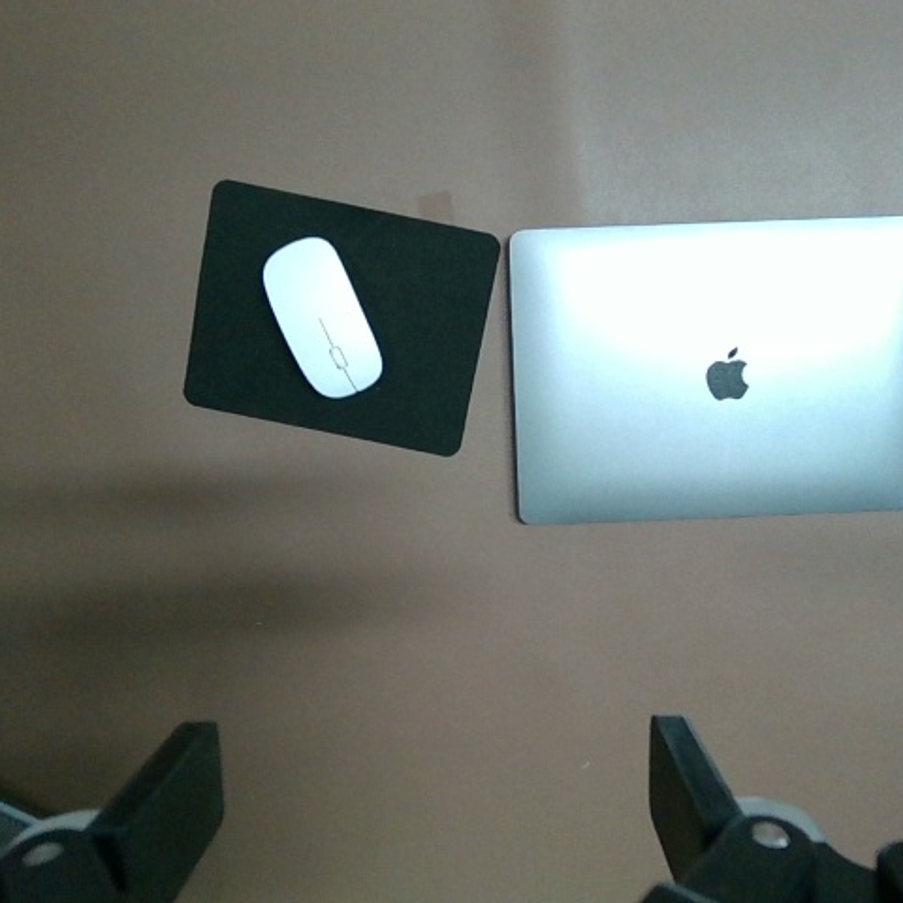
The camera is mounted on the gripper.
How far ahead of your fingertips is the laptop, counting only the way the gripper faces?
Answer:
36.9 cm
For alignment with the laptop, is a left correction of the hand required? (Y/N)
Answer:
N
